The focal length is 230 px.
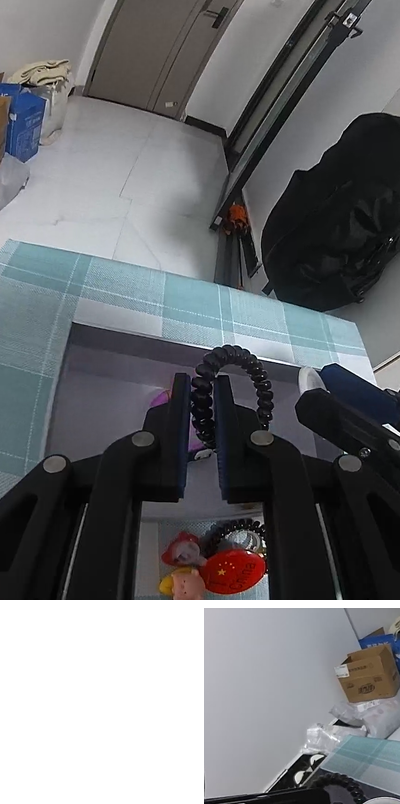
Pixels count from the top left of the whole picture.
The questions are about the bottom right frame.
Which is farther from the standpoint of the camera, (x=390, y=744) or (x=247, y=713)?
(x=247, y=713)

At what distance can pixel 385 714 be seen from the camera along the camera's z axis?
0.96m

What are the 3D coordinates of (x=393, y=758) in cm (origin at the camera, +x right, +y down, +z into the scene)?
(11.8, 6.7, 27.2)

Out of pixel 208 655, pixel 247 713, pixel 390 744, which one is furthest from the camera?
pixel 247 713

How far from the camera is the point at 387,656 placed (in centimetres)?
101.0

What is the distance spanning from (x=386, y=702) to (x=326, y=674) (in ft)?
1.16

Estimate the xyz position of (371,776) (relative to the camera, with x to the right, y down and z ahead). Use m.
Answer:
(0.087, 0.089, 0.266)

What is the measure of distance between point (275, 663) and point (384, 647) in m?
0.52

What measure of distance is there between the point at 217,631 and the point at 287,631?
338 millimetres

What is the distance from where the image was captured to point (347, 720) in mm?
1131

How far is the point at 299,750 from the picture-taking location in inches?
44.50

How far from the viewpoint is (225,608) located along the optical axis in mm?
903

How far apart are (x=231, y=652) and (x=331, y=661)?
1.748ft

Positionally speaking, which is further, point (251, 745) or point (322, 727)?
point (322, 727)

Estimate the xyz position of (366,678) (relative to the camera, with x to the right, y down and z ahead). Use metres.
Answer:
(0.299, -0.133, 1.044)

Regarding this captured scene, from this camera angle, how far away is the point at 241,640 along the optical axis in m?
0.96

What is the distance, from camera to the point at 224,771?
939mm

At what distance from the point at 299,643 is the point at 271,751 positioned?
528 millimetres

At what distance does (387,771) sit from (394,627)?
1257 millimetres

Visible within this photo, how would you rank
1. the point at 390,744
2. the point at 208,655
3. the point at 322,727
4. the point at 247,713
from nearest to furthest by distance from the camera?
the point at 390,744, the point at 208,655, the point at 247,713, the point at 322,727

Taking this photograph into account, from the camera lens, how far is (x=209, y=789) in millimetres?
900

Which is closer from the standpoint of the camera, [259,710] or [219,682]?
[219,682]

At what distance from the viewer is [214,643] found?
0.90 meters
